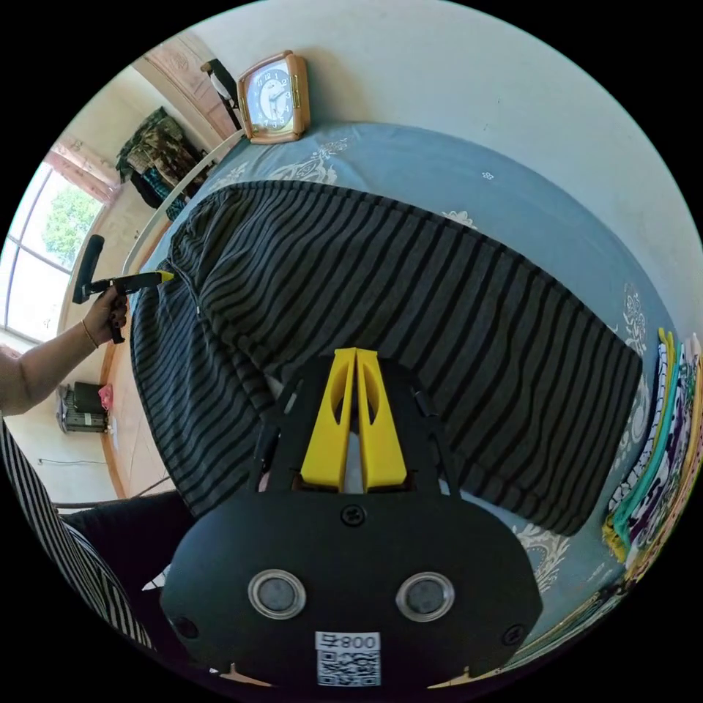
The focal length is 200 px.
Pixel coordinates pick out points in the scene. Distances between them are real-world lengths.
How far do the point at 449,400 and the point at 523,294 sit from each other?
13.2 cm

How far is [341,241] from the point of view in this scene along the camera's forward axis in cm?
21.5

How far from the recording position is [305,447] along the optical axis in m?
0.067

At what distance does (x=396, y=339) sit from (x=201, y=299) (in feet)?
0.838

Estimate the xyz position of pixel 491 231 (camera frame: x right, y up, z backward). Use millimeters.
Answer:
(164, 149, -184)

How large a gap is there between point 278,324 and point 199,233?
357 millimetres

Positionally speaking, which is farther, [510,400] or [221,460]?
[221,460]

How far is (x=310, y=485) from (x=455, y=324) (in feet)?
0.568

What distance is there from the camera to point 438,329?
0.582 ft

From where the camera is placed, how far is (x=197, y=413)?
0.760ft

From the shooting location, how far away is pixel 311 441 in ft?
0.227

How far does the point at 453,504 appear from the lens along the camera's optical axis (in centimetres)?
4.5

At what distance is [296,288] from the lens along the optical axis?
8.64 inches

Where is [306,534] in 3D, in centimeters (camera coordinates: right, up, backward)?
(-1.2, -4.5, -4.0)

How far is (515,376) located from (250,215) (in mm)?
450

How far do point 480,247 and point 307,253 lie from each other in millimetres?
194

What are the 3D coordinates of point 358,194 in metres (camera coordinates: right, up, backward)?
(0.007, 0.214, -0.220)

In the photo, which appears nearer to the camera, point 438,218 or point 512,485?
point 512,485

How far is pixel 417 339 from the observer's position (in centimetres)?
18.2

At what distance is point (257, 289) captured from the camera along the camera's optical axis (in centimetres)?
23.6
